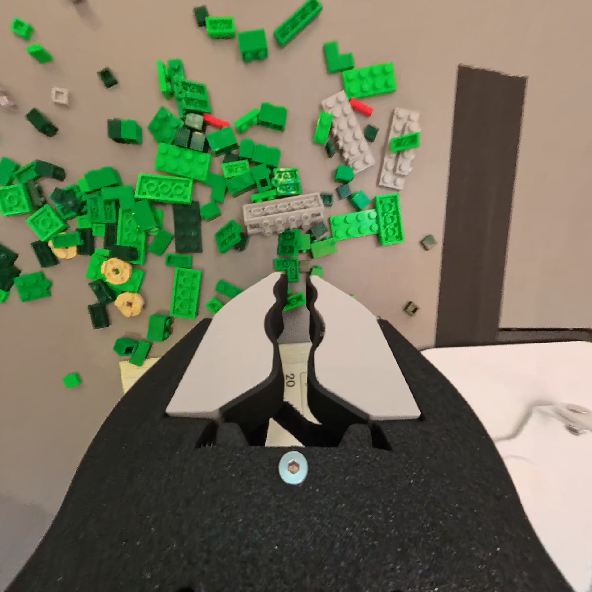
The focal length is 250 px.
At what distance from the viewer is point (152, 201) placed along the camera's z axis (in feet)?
0.513

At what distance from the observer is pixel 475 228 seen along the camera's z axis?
172 millimetres

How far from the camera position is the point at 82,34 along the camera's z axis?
14.4 centimetres

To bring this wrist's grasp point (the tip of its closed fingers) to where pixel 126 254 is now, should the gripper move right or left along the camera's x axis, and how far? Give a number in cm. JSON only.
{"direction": "left", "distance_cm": 10.1}

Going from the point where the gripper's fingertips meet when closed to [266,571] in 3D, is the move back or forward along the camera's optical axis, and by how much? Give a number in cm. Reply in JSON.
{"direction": "back", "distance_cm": 10.6}

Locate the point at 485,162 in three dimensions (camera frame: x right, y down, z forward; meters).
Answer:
(0.128, -0.090, 0.168)

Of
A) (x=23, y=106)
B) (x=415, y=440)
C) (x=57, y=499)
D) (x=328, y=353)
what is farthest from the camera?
(x=57, y=499)

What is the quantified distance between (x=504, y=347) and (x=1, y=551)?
385 mm

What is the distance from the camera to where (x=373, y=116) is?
0.160m

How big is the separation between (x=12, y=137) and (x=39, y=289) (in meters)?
0.091

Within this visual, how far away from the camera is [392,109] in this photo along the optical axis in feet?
0.526

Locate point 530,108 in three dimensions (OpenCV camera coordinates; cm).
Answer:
(15.6, -12.5, 16.5)

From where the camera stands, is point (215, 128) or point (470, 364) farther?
point (470, 364)

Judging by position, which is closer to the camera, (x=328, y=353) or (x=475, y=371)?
(x=328, y=353)

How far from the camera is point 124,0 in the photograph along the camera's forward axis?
144 millimetres

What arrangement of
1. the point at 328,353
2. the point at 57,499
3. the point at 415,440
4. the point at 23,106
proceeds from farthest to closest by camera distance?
the point at 57,499 → the point at 23,106 → the point at 328,353 → the point at 415,440

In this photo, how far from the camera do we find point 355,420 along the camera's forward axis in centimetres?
6.4

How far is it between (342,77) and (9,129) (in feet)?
0.664

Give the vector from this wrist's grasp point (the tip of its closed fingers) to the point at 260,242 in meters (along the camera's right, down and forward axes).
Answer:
(-0.024, -0.026, 0.021)

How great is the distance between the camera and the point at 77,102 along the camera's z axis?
148 millimetres

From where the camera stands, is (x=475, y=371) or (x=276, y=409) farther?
(x=475, y=371)

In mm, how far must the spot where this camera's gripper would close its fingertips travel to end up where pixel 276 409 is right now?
81

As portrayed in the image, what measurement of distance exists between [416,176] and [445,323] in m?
0.104

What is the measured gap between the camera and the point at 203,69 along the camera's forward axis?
0.151 meters

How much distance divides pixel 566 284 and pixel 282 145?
224mm

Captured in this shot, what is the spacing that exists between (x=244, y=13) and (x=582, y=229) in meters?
0.266

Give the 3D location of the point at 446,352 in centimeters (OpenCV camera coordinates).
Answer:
(10.6, 4.0, 17.6)
